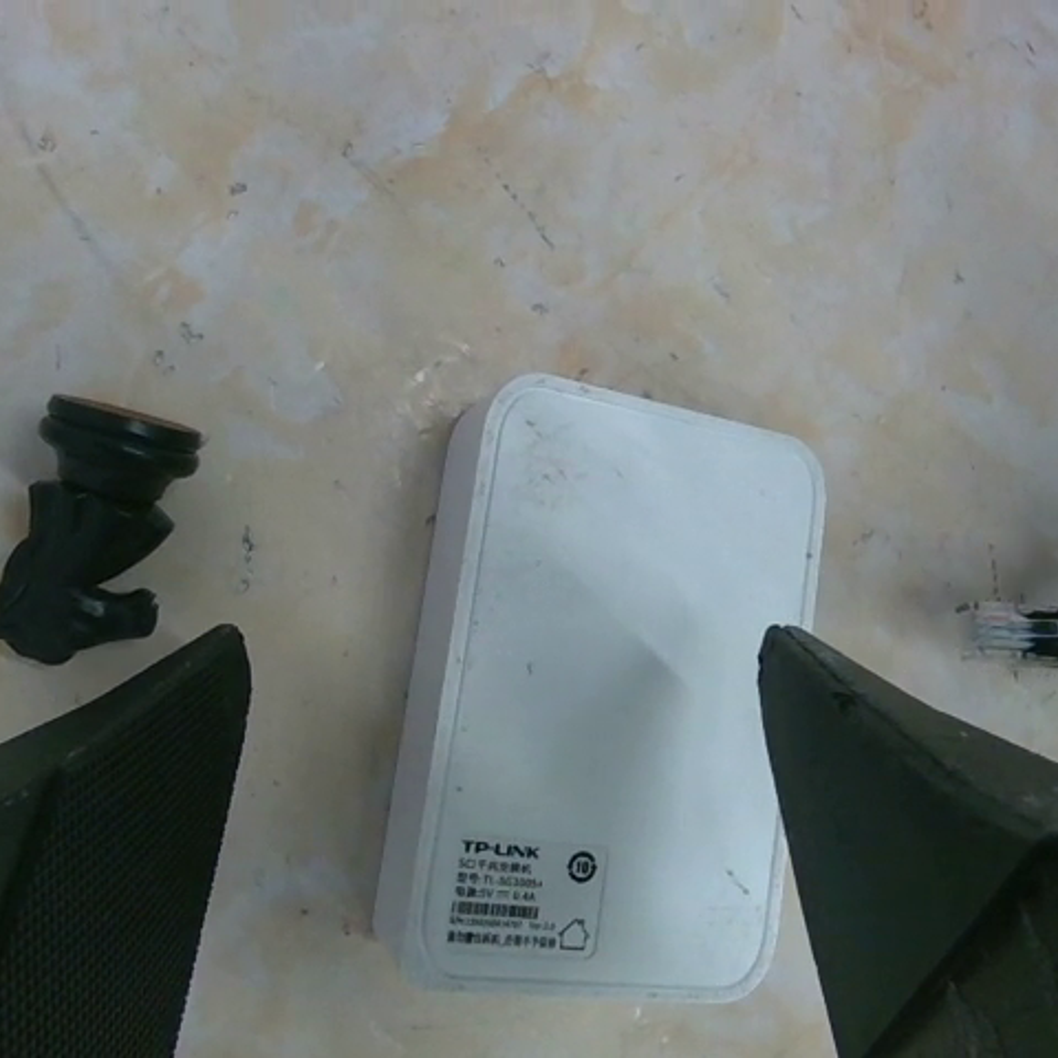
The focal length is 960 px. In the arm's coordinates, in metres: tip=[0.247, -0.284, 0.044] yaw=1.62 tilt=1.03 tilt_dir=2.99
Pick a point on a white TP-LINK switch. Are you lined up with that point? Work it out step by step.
White TP-LINK switch: at (616, 664)
Spot straight below the gripper: (490, 652)
Gap right in the image ≈ 0.023 m
Gap up in the image ≈ -0.002 m
Image right, in the arm's axes = (cos(yaw), sin(yaw)) = (cos(1.62), sin(1.62)) = (-0.049, 0.999)
Image up, in the arm's axes = (-sin(yaw), cos(yaw)) = (-0.999, -0.049)
Move = gap right × image right + gap up × image up = 0.023 × (-0.049, 0.999) + (-0.002) × (-0.999, -0.049) = (0.001, 0.023) m
New position = tip + move = (0.247, -0.284) + (0.001, 0.023) = (0.248, -0.261) m
Length of the move = √(0.001² + 0.023²) = 0.023 m
Lined up (within 0.02 m)? 0.023 ≥ 0.02, so no
